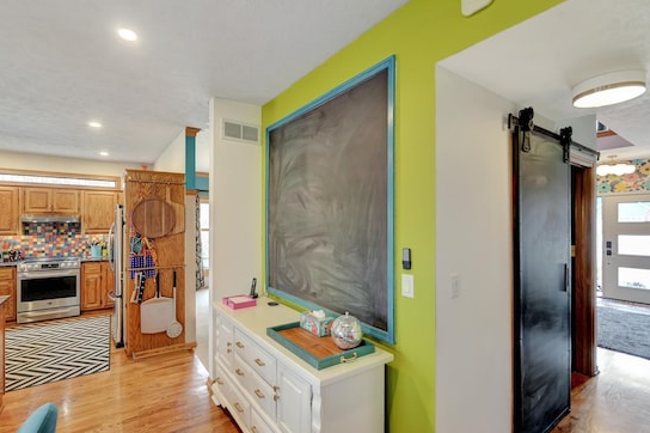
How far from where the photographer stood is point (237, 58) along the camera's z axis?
7.34 feet

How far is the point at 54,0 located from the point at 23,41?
2.13 feet

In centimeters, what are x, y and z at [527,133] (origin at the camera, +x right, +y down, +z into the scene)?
(131, -53, 211)

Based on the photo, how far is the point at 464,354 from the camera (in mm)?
1693

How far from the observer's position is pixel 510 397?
6.68 feet

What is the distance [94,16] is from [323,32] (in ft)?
4.30

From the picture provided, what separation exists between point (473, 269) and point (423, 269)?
380 mm

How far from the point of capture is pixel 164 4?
169 centimetres

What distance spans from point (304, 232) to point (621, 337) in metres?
4.61

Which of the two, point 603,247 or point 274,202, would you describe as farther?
point 603,247

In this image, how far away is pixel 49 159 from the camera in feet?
17.9

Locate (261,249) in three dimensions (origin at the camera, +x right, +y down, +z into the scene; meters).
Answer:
(-0.64, 0.33, 3.06)

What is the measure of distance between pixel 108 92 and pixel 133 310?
234cm

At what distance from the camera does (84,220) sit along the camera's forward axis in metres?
5.43

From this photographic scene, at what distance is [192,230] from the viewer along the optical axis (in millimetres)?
3976

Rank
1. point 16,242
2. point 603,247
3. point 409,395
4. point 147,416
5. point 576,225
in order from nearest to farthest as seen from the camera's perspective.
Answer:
point 409,395 < point 147,416 < point 576,225 < point 16,242 < point 603,247

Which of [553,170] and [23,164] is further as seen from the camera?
[23,164]

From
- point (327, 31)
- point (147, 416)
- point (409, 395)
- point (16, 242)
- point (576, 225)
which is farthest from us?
point (16, 242)

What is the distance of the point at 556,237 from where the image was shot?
2.42 metres

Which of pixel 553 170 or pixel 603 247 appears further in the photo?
pixel 603 247

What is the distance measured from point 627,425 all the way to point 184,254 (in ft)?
14.6

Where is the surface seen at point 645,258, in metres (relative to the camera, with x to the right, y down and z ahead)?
(5.62, 0.76, 5.68)

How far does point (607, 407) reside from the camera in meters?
2.66
